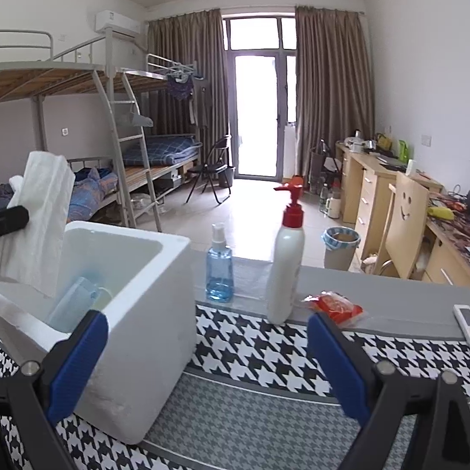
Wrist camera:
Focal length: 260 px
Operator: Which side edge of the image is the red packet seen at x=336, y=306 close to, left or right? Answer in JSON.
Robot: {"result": "right"}
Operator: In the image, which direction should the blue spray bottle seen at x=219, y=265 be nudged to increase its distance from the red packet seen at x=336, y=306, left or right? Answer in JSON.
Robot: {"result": "left"}
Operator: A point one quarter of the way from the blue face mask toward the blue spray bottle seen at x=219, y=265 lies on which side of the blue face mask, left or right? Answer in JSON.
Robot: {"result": "right"}
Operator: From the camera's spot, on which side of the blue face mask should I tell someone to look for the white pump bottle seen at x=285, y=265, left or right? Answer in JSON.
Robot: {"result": "right"}
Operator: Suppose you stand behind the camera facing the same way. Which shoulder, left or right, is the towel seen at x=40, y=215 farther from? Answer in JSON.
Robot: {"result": "right"}
